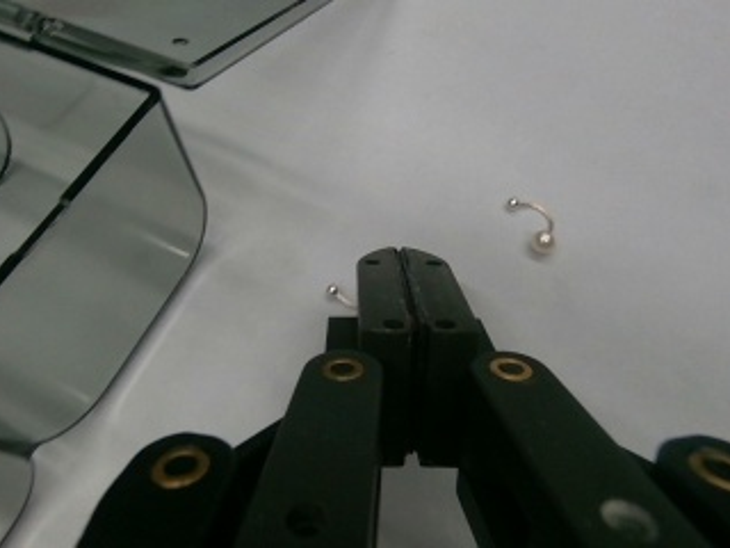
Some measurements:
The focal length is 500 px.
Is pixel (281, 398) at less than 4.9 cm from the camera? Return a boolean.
false
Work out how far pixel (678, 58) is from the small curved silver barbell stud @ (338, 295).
12.8 cm
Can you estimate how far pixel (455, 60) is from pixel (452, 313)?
10.1 cm
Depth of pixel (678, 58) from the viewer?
15.0 cm
